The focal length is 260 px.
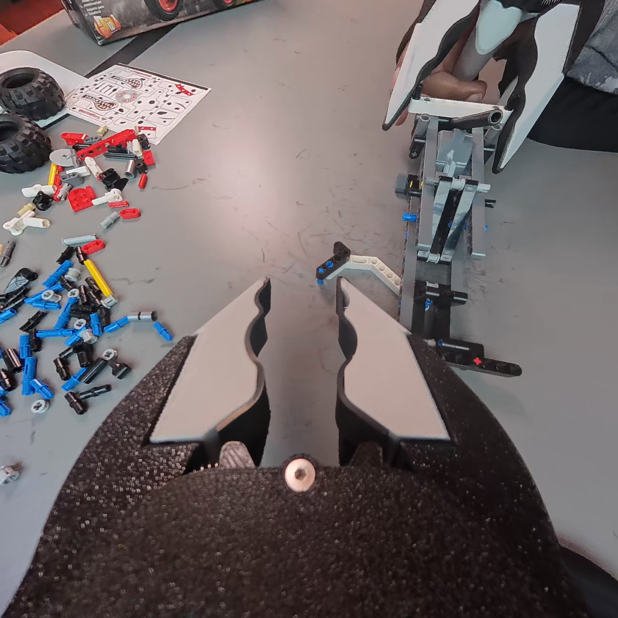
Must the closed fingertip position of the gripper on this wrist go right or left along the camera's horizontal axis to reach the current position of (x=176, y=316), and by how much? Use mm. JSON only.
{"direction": "left", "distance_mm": 95}

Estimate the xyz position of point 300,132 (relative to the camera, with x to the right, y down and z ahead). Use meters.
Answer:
(-0.009, -0.183, 0.270)

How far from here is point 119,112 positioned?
0.920 ft

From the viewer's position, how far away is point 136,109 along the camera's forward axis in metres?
0.283

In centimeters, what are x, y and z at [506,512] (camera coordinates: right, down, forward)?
(3.8, 3.9, 5.0)

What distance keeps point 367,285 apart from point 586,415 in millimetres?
157

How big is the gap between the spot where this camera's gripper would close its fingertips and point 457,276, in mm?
118

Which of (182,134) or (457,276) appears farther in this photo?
(182,134)

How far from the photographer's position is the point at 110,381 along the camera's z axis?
0.548 ft

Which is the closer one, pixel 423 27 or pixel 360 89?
pixel 423 27

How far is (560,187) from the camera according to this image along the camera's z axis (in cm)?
23.9

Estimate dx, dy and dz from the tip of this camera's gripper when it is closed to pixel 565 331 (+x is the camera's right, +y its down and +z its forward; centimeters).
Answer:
(18.0, 3.0, 3.0)

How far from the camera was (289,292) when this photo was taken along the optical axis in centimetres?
19.5

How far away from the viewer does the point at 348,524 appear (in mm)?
45

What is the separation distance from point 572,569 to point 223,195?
1.053 feet

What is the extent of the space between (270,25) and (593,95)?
398 mm

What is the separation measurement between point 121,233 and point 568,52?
0.346m

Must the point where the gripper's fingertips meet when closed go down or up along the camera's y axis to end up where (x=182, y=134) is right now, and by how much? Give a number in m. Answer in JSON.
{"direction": "up", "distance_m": 0.166}

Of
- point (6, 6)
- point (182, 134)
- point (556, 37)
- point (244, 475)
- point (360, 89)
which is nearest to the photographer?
point (244, 475)

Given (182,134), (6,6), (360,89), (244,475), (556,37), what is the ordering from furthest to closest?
(6,6), (360,89), (182,134), (556,37), (244,475)

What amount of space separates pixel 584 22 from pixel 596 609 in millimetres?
325

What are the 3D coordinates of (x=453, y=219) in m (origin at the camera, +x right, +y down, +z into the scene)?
(0.098, -0.061, 0.176)

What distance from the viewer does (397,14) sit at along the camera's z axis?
1.240 ft

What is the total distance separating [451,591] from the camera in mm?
39

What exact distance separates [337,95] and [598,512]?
0.407m

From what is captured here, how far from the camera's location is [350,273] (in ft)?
0.663

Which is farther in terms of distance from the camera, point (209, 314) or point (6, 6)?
point (6, 6)
